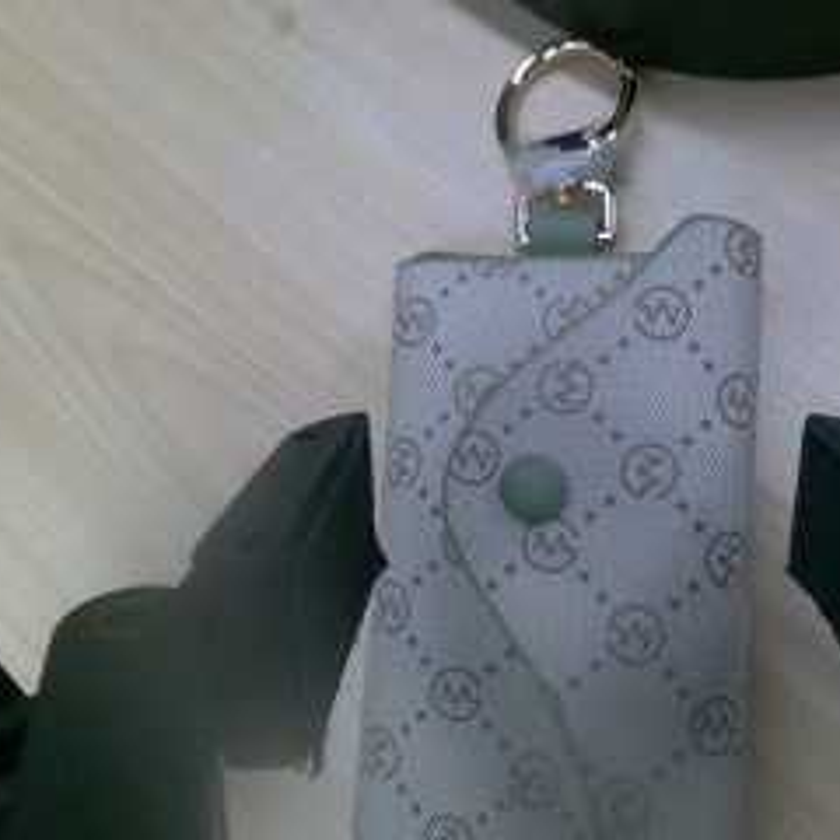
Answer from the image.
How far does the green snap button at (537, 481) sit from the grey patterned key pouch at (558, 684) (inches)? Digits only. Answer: 1.2
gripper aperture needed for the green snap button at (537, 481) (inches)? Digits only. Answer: 0.4
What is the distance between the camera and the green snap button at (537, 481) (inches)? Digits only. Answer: 4.5
